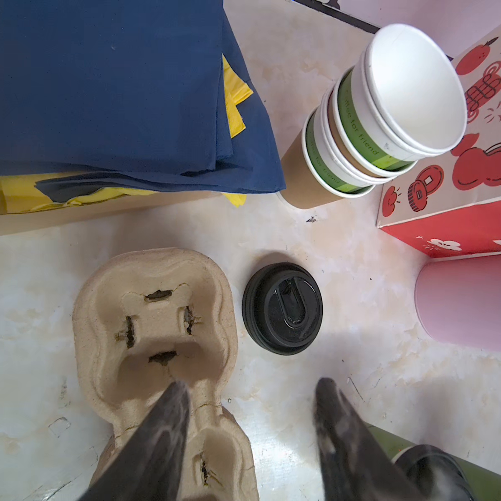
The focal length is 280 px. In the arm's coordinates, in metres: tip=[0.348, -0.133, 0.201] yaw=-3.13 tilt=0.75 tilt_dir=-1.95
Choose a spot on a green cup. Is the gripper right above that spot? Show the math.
Green cup: pixel (482, 475)
Spot straight below the gripper: (185, 342)
Error right in the picture ≈ 0.299 m
Error up in the picture ≈ -0.132 m
Picture right, in the arm's axes = (cos(yaw), sin(yaw)) = (cos(-3.13), sin(-3.13)) = (-1.000, -0.012)
Picture up, in the arm's axes = (-sin(yaw), cos(yaw)) = (0.012, -1.000)
Move = error right · picture right + error up · picture up = 0.299 · (-1.000, -0.012) + (-0.132) · (0.012, -1.000) = (-0.301, 0.128) m
New position = tip + move = (0.348, -0.133) + (-0.301, 0.128) = (0.047, -0.005) m
Distance to move = √((-0.301)² + 0.128²) = 0.327 m
Lined up (within 0.02 m)? 0.327 ≥ 0.02, so no
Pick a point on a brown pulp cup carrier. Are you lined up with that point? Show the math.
Brown pulp cup carrier: pixel (156, 320)
Spot straight below the gripper: (185, 342)
Error right in the picture ≈ -0.025 m
Error up in the picture ≈ 0.017 m
Picture right, in the arm's axes = (cos(yaw), sin(yaw)) = (cos(-3.13), sin(-3.13)) = (-1.000, -0.012)
Picture up, in the arm's axes = (-sin(yaw), cos(yaw)) = (0.012, -1.000)
Move = error right · picture right + error up · picture up = -0.025 · (-1.000, -0.012) + 0.017 · (0.012, -1.000) = (0.025, -0.017) m
New position = tip + move = (0.348, -0.133) + (0.025, -0.017) = (0.373, -0.150) m
Distance to move = √(0.025² + (-0.017)²) = 0.030 m
Lined up (within 0.02 m)? 0.030 ≥ 0.02, so no
